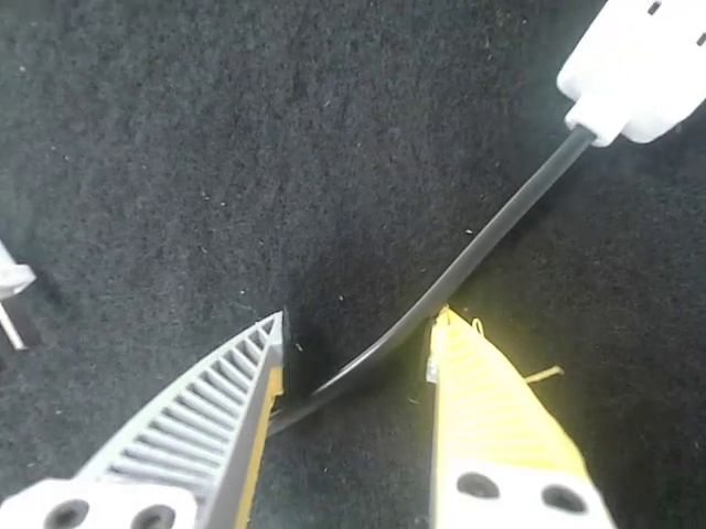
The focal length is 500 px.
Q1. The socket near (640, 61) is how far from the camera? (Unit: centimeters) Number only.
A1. 10.8

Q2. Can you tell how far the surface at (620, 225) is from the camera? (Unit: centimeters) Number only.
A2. 12.7

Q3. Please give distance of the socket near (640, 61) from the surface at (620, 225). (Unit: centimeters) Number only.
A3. 3.9

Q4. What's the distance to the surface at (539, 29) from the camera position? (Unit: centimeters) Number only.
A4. 12.6

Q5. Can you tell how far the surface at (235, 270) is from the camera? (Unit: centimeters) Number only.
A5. 12.8

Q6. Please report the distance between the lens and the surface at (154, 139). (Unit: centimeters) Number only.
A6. 12.7

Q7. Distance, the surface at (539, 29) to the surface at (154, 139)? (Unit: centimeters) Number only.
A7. 10.1

